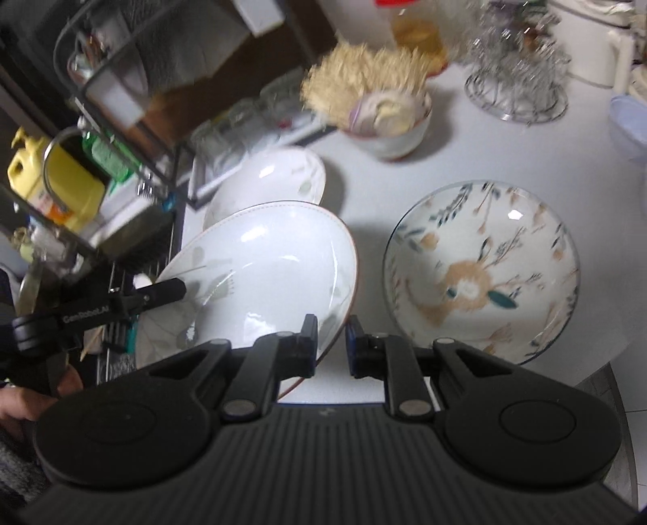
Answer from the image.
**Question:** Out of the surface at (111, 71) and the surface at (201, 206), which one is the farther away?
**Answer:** surface at (201, 206)

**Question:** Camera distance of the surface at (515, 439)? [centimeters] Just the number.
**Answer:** 4.0

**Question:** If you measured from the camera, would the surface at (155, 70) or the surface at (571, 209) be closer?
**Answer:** surface at (571, 209)

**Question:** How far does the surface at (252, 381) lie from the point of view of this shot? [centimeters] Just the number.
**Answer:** 6.5

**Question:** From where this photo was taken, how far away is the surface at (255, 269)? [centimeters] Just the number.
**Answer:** 22.1

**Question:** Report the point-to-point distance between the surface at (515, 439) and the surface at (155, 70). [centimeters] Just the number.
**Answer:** 45.5

